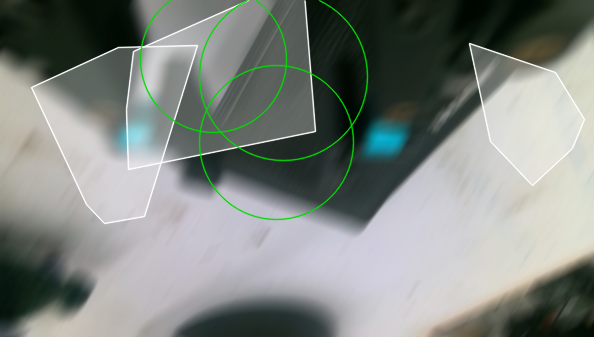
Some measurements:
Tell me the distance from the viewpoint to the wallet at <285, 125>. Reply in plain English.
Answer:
About 11.9 cm from the camera.
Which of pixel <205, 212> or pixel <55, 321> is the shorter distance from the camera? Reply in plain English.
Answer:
Pixel <205, 212> sits closer.
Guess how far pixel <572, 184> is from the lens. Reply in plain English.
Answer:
I'd estimate 20.5 cm.
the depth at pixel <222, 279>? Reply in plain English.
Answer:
Somewhere near 20.8 cm.
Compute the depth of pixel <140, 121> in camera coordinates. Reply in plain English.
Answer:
The camera is 7.8 cm from pixel <140, 121>.
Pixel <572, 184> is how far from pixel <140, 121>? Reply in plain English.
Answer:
Around 26.1 cm.
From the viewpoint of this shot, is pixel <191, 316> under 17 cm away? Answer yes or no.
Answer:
No.
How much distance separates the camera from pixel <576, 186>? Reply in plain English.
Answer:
Close to 20.6 cm.
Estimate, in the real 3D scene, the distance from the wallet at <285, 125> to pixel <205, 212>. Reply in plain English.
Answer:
They're about 7.8 cm apart.
